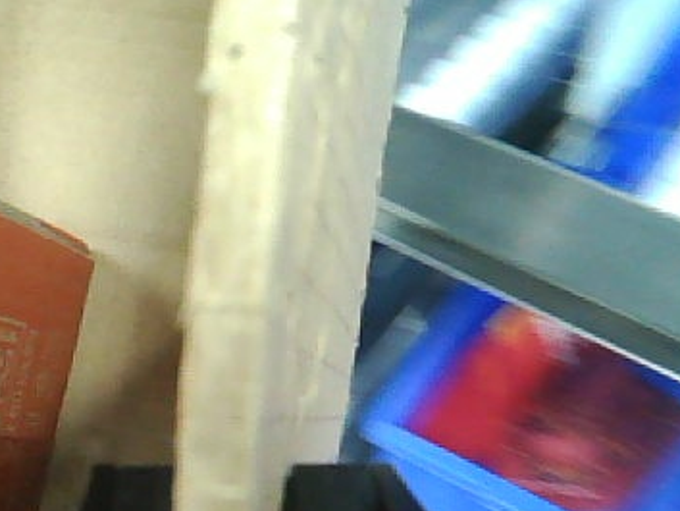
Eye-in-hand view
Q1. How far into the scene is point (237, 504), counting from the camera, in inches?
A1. 3.0 in

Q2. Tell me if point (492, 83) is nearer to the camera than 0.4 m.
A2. nope

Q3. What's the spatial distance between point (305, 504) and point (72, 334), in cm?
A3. 16.1 cm

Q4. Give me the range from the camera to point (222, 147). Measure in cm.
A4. 7.5 cm

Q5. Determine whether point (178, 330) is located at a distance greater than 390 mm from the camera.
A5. nope

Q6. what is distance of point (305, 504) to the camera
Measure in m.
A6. 0.094 m

